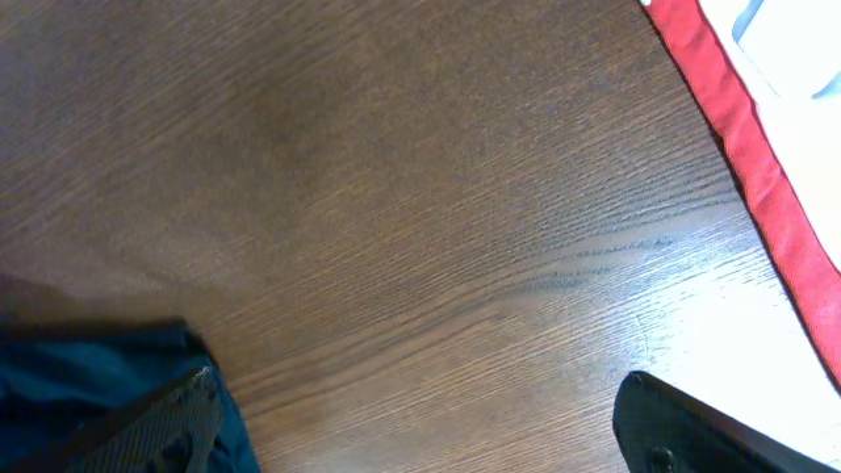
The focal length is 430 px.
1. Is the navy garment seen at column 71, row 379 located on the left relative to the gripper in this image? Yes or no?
Yes
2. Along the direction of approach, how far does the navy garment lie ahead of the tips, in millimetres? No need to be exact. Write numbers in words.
One hundred forty-four millimetres
